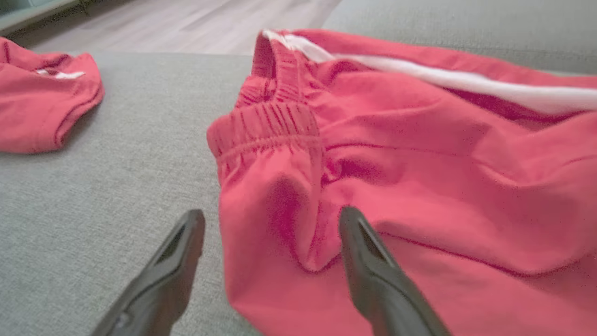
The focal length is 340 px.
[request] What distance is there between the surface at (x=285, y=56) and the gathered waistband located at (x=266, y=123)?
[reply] The segment joining the surface at (x=285, y=56) and the gathered waistband located at (x=266, y=123) has a length of 9.4 cm.
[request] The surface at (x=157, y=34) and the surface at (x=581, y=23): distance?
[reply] Between the surface at (x=157, y=34) and the surface at (x=581, y=23), the distance is 170.2 cm.
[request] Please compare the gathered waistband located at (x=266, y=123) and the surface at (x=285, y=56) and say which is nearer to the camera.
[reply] Between the surface at (x=285, y=56) and the gathered waistband located at (x=266, y=123), the nearer to the camera turns out to be the gathered waistband located at (x=266, y=123).
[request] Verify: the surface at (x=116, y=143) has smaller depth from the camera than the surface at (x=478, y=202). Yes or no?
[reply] no
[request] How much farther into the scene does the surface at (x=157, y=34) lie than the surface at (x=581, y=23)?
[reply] The depth of the surface at (x=157, y=34) exceeds that of the surface at (x=581, y=23) by 125.2 cm.
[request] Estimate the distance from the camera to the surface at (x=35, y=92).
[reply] The camera is separated from the surface at (x=35, y=92) by 24.0 cm.
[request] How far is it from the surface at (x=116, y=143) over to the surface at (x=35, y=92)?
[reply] The surface at (x=35, y=92) lies at a distance from the surface at (x=116, y=143) of about 8.6 cm.
